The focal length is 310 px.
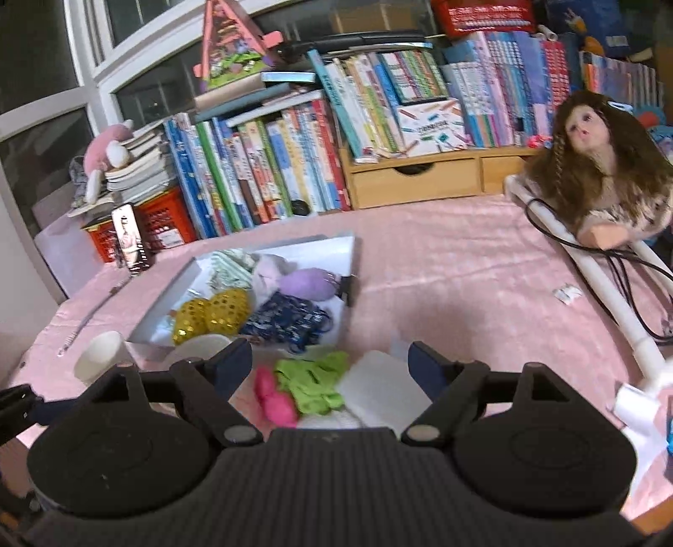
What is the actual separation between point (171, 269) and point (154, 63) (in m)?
0.62

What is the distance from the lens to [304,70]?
0.53 m

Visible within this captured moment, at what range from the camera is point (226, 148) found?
0.59m

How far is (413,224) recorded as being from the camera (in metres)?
0.50

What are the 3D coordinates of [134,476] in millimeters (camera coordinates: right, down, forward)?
(-36, 38, 39)

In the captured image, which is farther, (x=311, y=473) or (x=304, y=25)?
(x=304, y=25)

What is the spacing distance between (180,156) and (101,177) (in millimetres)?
244

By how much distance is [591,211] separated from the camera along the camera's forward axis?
27.1 centimetres

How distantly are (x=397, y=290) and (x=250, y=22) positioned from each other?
65.2 centimetres

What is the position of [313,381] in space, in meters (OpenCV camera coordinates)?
(-0.015, 0.087, 0.231)

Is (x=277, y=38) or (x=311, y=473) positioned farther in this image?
(x=277, y=38)

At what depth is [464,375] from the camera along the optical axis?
0.08 m

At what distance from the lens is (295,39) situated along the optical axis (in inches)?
24.62

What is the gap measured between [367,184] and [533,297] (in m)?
0.36

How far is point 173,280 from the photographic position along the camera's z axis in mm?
472

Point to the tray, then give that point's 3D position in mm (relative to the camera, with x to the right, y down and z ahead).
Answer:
[168,290], at (-264, 36, 455)

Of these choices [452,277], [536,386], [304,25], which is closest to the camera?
[536,386]

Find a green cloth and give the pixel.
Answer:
[313,381]

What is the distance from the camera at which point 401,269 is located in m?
0.41
